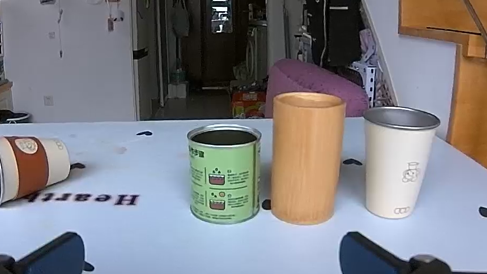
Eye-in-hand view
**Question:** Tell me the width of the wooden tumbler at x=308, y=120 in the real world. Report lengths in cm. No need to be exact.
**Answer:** approximately 6 cm

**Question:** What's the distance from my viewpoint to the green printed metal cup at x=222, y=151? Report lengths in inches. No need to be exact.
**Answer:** approximately 14 in

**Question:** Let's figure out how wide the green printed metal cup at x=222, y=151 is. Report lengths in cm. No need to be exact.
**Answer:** approximately 6 cm

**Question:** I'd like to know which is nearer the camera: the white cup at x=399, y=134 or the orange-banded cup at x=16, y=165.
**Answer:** the white cup

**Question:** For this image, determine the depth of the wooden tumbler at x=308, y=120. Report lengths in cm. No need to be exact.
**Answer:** approximately 33 cm

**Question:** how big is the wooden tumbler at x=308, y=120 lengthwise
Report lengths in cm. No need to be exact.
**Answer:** approximately 13 cm

